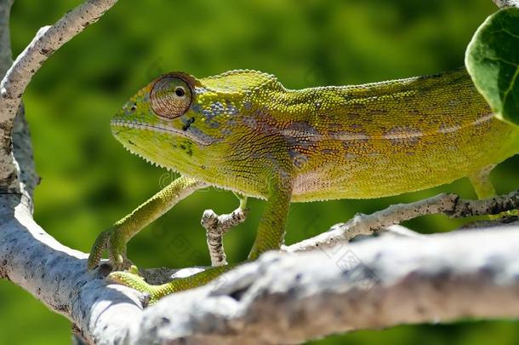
depth from camera for the small side twig seen at (219, 232)
(Unit: centimeters)
The small side twig seen at (219, 232) sits about 28.0 centimeters away.

